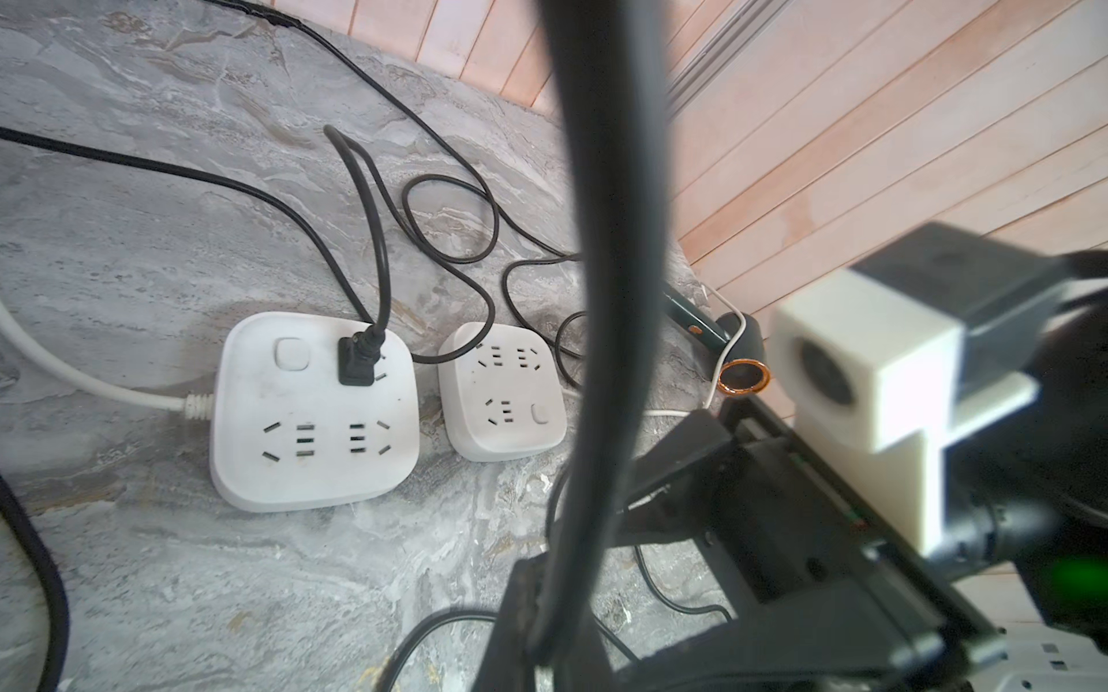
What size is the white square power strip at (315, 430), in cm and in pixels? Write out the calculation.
Actual span ≈ 9.7 cm
Endpoints: (311, 507), (322, 316)
Span in pixels = sqrt((322 - 311)^2 + (507 - 316)^2) = 191 px
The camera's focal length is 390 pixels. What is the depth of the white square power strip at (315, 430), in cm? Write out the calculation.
Depth = focal length * actual span / span in pixels = 390 * 9.7 / 191 = 19.8 cm
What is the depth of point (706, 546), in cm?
15.9
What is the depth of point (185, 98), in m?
0.254
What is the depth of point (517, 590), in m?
0.080
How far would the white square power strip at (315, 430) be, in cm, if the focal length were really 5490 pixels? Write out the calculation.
Depth = focal length * actual span / span in pixels = 5490 * 9.7 / 191 = 278.8 cm
